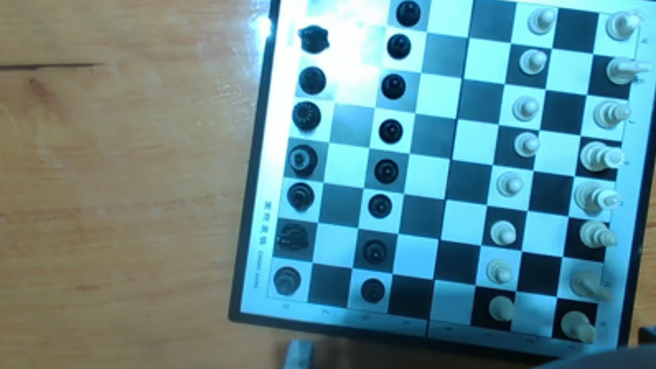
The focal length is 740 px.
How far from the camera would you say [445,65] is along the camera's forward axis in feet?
1.340

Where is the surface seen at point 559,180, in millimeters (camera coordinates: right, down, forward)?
(128, -2, 409)

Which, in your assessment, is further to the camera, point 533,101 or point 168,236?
point 168,236

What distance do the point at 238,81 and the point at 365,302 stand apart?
0.144 m

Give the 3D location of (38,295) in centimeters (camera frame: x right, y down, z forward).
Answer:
(-16.6, 6.4, 43.4)

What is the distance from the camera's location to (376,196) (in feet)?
1.348

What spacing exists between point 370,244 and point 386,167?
0.144 feet

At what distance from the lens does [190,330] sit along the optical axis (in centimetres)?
43.3

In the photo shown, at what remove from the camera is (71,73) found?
427 mm

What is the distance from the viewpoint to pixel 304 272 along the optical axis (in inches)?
16.37

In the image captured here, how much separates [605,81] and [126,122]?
269 mm

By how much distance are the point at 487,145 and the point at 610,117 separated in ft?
0.217

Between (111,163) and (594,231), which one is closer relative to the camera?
(594,231)

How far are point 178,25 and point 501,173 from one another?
0.200 meters

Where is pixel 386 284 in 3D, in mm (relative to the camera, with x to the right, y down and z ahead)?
(33, 55, 414)

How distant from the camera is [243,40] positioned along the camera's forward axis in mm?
424

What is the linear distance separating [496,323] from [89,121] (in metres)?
0.257

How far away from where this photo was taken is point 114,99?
0.428 meters

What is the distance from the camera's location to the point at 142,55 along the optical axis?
426 mm

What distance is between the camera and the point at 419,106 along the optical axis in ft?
1.345

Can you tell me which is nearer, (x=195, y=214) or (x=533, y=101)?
(x=533, y=101)
